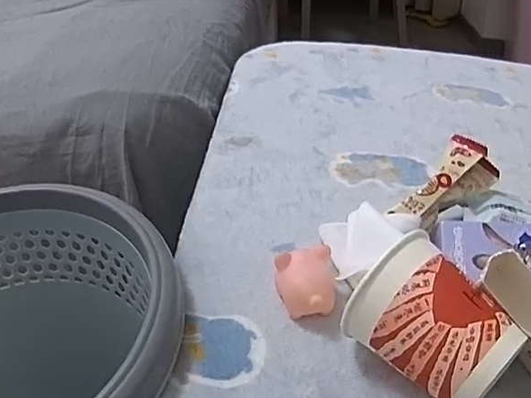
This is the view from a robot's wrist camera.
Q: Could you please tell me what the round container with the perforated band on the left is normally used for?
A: It looks like a bin or basket, normally used for holding rubbish or laundry.
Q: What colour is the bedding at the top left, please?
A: Dark grey
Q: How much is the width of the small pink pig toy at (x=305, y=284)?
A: 3.7 cm
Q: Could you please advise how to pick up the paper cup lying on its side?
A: Grip it gently around its sides so that the paper isn't crushed, and keep it level in case anything is left inside.
